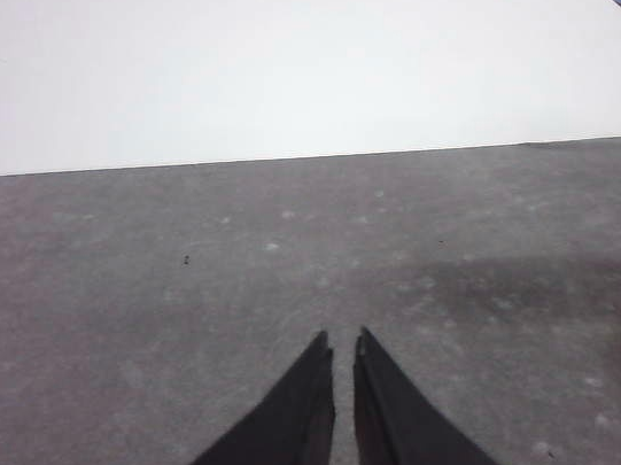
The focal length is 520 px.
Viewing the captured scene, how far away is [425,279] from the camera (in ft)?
1.414

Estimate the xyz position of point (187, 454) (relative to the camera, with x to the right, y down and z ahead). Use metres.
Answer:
(-0.065, 0.118, 0.286)

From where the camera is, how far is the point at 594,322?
0.367m

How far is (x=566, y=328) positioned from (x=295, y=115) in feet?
1.532

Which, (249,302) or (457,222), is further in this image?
(457,222)

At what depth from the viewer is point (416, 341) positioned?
35.8cm

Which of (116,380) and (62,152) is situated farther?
(62,152)

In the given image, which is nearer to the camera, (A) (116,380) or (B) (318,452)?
(B) (318,452)

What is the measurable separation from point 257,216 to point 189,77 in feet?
0.788

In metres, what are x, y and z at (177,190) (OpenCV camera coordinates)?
(-0.161, -0.052, 0.644)

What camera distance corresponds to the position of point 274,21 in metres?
0.662

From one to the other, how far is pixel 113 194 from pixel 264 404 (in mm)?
597

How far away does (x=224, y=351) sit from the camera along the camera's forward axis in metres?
0.361

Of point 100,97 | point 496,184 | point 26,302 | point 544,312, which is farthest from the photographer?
point 100,97

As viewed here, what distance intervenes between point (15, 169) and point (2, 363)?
437mm

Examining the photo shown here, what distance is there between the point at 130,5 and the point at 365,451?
0.669 m

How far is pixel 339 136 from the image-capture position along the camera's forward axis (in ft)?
2.403

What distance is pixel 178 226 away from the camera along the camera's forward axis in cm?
54.8

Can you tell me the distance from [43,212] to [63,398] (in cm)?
32.6

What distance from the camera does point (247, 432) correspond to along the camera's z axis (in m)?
0.084

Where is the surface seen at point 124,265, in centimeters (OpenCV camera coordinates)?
(-16.4, 2.9, 47.6)

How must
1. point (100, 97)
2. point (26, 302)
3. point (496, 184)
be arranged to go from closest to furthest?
point (26, 302) < point (496, 184) < point (100, 97)

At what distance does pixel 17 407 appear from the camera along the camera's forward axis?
1.069ft
